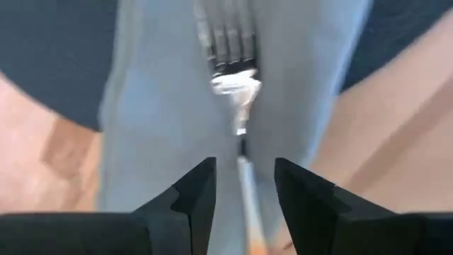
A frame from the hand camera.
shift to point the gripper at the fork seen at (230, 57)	0.9 cm to the left and 4.9 cm up.
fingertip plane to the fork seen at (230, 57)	3.8 cm.
